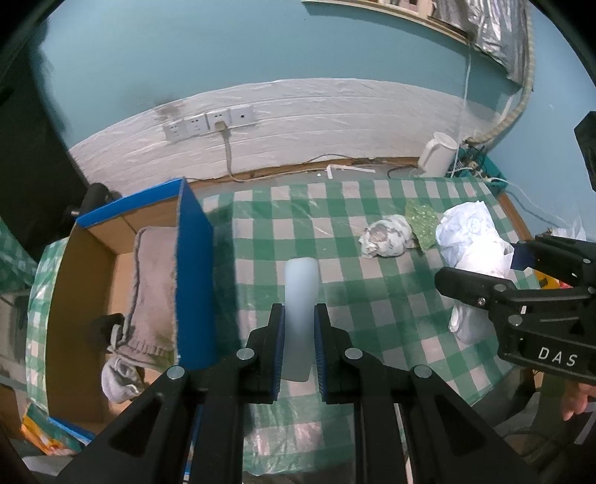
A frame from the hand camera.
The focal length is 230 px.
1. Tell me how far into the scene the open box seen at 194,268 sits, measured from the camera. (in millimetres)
Estimated at 224 mm.
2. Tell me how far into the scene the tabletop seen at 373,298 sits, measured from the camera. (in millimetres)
Estimated at 293 mm.
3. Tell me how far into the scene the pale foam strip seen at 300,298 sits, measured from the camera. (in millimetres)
Estimated at 126 mm.
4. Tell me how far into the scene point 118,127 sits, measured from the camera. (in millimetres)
Estimated at 564 mm.
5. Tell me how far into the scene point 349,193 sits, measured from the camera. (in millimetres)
Estimated at 367 mm.
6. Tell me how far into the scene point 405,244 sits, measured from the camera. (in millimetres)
Estimated at 305 mm.
